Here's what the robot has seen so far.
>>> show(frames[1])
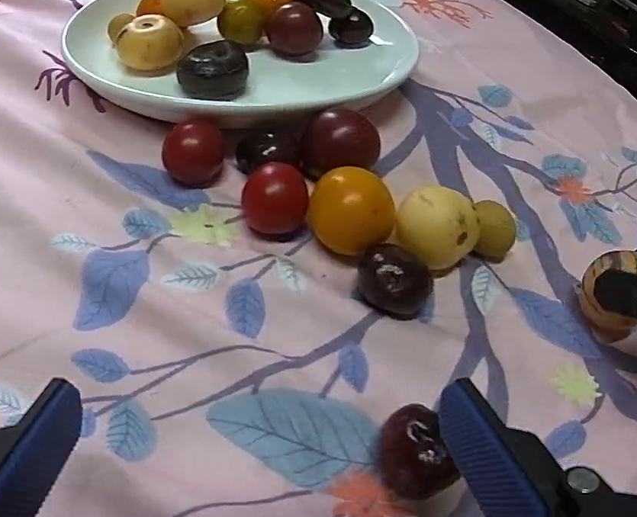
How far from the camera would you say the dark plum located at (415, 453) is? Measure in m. 0.137
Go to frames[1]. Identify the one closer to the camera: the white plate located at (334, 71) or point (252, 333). point (252, 333)
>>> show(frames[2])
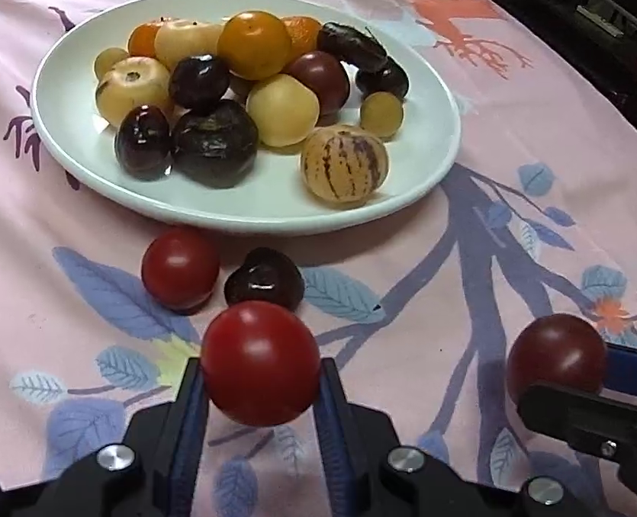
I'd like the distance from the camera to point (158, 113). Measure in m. 0.211
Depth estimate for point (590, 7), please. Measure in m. 1.241
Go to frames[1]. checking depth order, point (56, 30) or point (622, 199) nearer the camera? point (622, 199)
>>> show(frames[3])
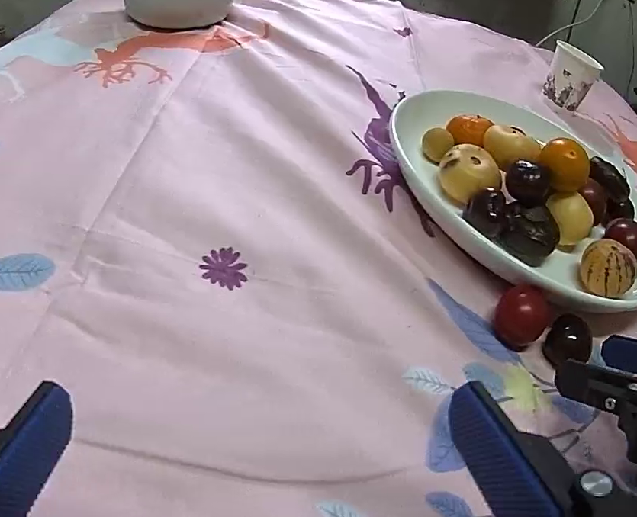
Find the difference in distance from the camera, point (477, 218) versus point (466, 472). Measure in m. 0.097
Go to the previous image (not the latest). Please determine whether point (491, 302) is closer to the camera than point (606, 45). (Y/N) Y.
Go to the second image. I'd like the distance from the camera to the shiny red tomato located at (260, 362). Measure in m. 0.103
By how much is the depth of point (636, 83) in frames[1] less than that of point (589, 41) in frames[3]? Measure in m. 0.303
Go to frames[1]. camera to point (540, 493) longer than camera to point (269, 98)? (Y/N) N.
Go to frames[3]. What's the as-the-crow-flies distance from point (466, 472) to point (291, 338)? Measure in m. 0.103
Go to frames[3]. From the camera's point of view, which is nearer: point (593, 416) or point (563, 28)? point (593, 416)
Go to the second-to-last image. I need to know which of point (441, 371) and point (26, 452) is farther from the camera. point (441, 371)
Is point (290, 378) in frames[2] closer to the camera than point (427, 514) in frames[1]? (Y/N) Y.
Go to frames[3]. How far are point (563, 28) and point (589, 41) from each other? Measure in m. 0.109
